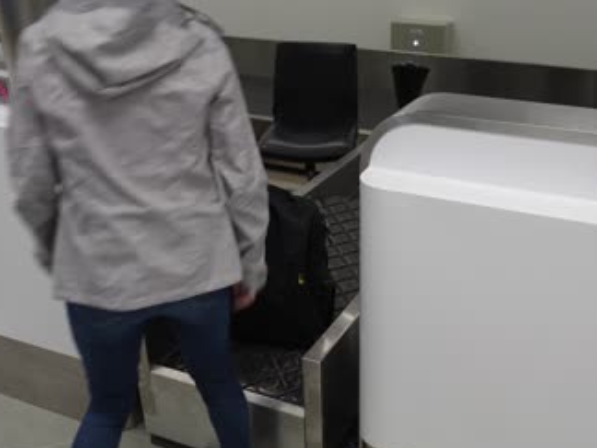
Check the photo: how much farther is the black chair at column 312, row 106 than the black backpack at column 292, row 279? 1.58 meters
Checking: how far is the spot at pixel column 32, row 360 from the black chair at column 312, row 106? 1.83 meters
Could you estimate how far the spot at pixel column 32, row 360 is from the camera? 3.01 meters
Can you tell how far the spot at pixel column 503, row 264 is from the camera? 2.30 meters
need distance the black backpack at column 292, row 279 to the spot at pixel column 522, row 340 0.76 meters
